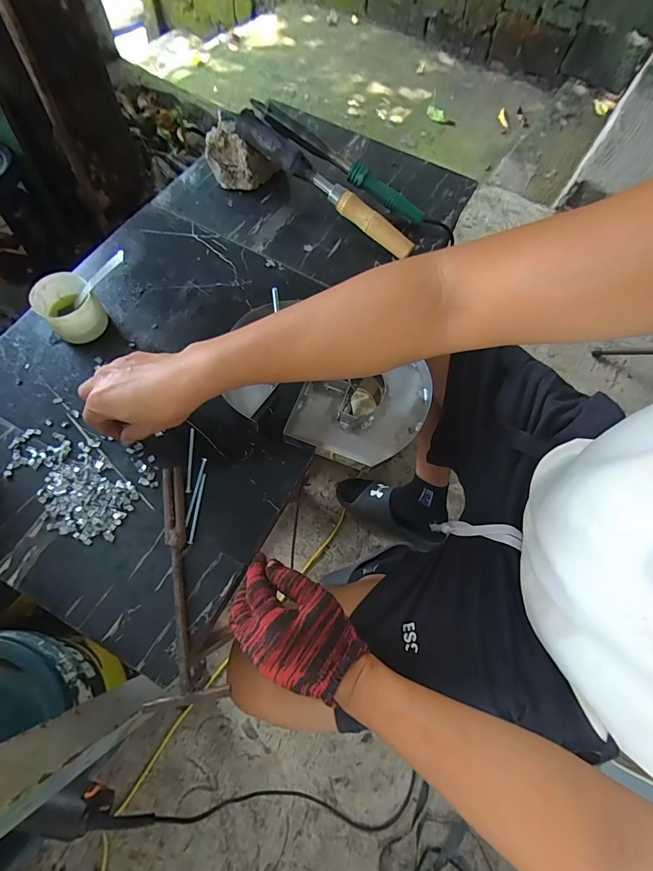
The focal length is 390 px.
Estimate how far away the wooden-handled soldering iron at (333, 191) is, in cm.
55.4
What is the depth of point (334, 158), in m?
0.56
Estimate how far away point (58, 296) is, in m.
0.46
